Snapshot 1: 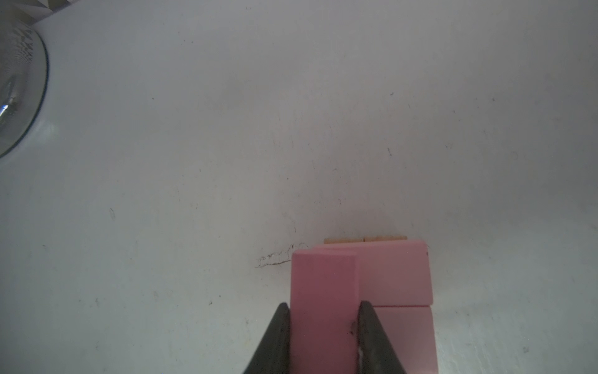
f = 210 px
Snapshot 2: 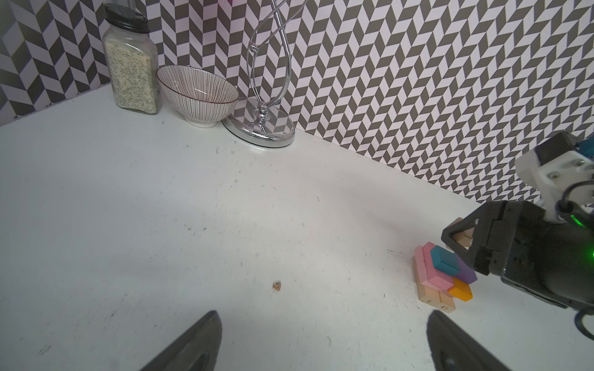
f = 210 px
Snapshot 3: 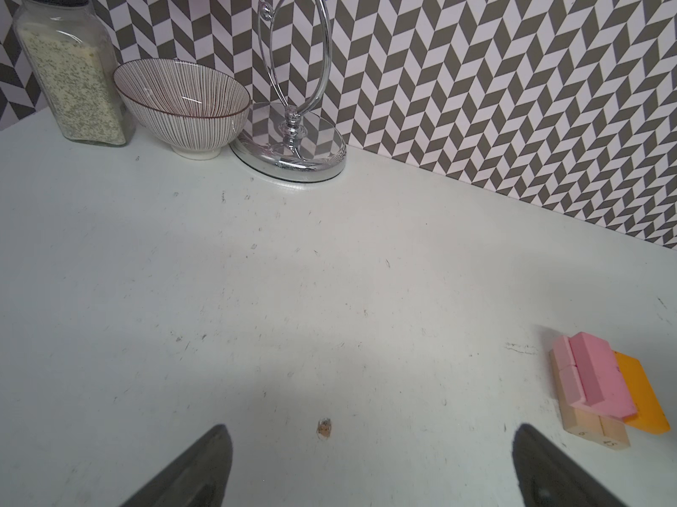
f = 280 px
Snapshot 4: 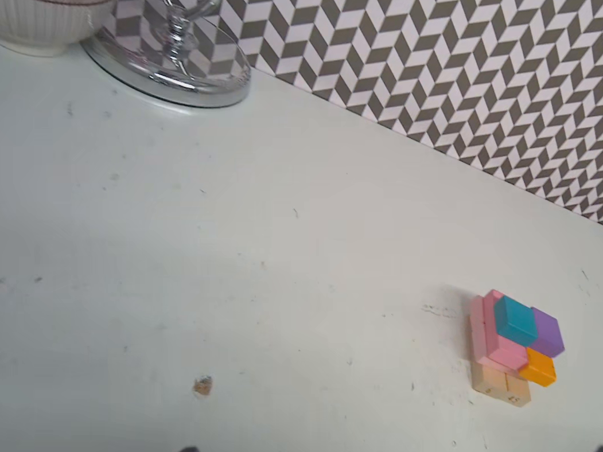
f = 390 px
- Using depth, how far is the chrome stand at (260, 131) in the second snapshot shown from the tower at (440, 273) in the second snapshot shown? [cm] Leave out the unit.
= 36.0
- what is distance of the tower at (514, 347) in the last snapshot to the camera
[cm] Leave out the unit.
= 27.5
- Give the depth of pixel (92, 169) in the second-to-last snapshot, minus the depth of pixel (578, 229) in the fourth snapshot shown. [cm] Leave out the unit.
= -32.9
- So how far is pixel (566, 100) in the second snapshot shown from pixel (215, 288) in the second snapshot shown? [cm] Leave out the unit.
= 80.6
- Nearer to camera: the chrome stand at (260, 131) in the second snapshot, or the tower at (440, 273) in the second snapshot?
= tower
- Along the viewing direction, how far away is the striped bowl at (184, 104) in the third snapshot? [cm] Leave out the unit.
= 32.4
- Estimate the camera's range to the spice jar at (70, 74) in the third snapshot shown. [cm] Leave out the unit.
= 27.1
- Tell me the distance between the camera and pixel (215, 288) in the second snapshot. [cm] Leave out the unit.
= 20.2
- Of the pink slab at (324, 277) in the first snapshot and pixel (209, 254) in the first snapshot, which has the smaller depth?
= pink slab at (324, 277) in the first snapshot
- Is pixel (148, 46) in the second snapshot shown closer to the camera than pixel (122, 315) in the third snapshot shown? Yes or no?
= No
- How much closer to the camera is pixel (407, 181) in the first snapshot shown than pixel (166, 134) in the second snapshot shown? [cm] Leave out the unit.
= 18.3
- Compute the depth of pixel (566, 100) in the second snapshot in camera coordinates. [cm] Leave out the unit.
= 49.3
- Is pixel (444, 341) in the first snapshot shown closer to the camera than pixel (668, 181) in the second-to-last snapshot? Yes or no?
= Yes
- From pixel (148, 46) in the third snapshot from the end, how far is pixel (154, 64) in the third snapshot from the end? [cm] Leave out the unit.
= 1.9
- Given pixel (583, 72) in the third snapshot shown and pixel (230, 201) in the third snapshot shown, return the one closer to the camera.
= pixel (230, 201) in the third snapshot shown
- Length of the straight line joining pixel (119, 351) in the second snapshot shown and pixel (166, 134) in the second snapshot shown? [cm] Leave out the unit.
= 27.5
